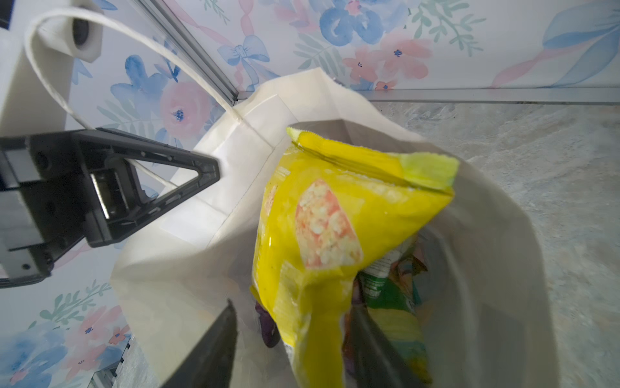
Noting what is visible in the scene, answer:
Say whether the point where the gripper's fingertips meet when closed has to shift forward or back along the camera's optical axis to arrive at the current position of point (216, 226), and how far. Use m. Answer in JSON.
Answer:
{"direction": "forward", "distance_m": 0.092}

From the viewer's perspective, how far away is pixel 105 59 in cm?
41.4

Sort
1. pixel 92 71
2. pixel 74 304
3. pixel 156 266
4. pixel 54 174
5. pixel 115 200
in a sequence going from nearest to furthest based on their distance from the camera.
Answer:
pixel 54 174
pixel 115 200
pixel 156 266
pixel 92 71
pixel 74 304

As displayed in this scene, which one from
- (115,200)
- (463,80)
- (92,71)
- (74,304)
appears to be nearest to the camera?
(115,200)

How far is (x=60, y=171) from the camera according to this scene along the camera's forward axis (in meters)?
0.12

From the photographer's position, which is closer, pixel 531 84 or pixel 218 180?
pixel 218 180

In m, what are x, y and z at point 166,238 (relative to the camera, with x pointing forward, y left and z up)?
(0.171, 0.099, -0.032)

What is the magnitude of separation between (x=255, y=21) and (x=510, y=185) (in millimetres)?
480

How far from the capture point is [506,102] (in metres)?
0.32

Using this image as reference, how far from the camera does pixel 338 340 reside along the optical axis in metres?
0.09

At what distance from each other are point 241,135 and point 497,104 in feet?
1.28

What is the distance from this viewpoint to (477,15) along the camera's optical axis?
11.03 inches

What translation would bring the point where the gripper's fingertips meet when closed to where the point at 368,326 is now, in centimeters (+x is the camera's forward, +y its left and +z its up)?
(-1.7, -2.8, 0.7)

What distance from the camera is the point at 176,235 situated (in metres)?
0.17

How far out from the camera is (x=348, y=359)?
10.7 cm

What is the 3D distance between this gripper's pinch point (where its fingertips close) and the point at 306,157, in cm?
7.0

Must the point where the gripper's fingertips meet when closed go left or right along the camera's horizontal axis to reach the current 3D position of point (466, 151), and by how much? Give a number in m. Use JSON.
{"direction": "right", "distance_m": 0.259}

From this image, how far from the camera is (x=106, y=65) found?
1.368 feet

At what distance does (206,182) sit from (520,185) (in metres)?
0.38

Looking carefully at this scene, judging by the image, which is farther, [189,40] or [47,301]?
[189,40]

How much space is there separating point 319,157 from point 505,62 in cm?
39.3

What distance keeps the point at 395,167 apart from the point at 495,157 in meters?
0.33

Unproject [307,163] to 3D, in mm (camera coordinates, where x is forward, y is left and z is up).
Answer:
(108, -7, 14)

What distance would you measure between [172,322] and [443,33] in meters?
0.45

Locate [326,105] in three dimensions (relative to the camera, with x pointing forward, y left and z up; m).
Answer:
(0.140, -0.021, 0.054)

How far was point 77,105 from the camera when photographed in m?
0.39

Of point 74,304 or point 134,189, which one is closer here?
point 134,189
